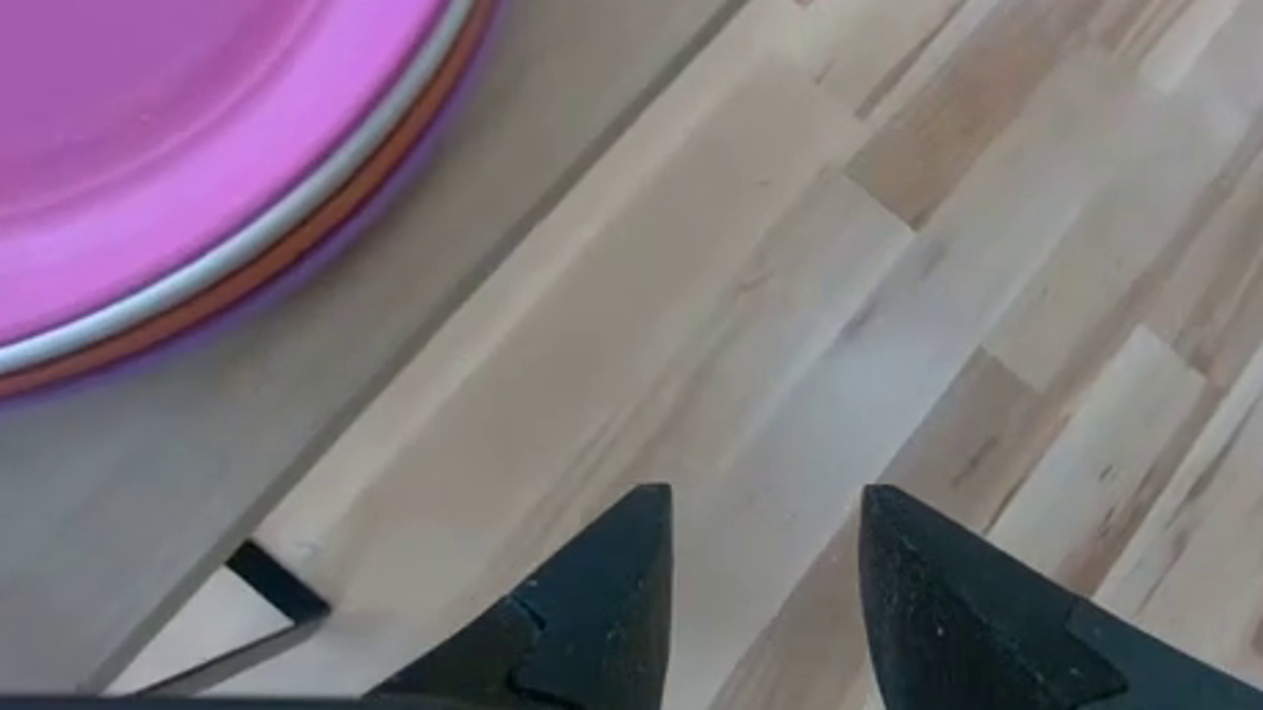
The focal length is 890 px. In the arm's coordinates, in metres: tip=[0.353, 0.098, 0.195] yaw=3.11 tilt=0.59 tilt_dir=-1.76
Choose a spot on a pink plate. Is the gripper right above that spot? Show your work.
Pink plate: at (114, 37)
Going straight down, the gripper lands at: (667, 565)
Error right in the image ~ -0.102 m
Error up in the image ~ 0.080 m
Image right, in the arm's axes = (cos(yaw), sin(yaw)) = (cos(3.11), sin(3.11)) = (-1.000, 0.032)
Image up, in the arm's axes = (-sin(yaw), cos(yaw)) = (-0.032, -1.000)
Move = error right * image right + error up * image up = -0.102 * (-1.000, 0.032) + 0.080 * (-0.032, -1.000) = (0.099, -0.083) m
Goal = tip + move = (0.353, 0.098) + (0.099, -0.083) = (0.452, 0.015) m
Distance to move = sqrt(0.099**2 + (-0.083)**2) = 0.129 m
Lined up (within 0.02 m)? 0.129 >= 0.02, so no
